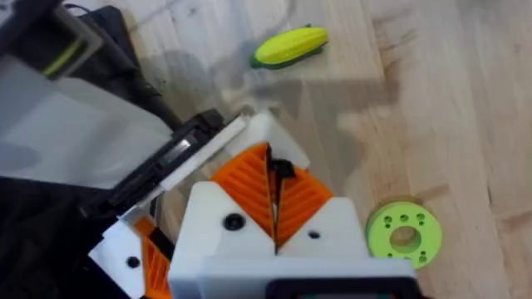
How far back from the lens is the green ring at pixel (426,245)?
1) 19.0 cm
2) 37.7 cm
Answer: 2) 37.7 cm
